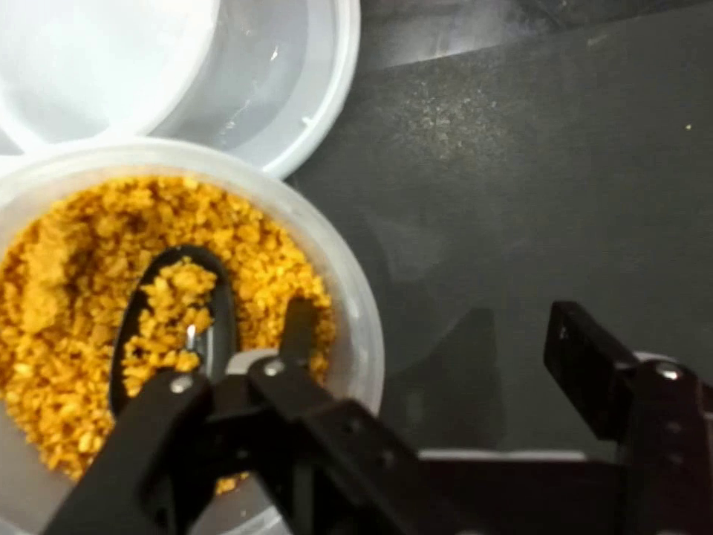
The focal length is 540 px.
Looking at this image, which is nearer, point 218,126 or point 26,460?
point 26,460

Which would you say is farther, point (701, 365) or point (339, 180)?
point (701, 365)

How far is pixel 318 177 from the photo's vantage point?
18.5 centimetres

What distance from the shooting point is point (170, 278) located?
0.152 m

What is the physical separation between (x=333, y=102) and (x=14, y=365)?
124 millimetres

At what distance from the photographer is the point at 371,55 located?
0.605ft

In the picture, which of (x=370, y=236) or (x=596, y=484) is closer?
(x=596, y=484)

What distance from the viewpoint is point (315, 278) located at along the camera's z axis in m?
0.153

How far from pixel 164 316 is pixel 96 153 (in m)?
0.047

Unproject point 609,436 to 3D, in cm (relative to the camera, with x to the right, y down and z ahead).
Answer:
(6.2, 4.1, 13.6)

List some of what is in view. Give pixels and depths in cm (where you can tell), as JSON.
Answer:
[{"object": "clear lid", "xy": [283, 97]}, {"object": "black spoon", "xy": [223, 297], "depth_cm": 15.2}, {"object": "tub", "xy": [350, 268]}]

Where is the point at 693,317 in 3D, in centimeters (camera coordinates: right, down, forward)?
(12.7, 1.9, 21.1)

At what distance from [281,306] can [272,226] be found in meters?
0.023

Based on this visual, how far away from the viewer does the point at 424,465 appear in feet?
0.272

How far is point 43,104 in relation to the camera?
16.3cm

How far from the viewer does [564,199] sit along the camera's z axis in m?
0.199

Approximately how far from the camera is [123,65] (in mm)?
166

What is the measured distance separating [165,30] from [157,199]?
0.184 feet
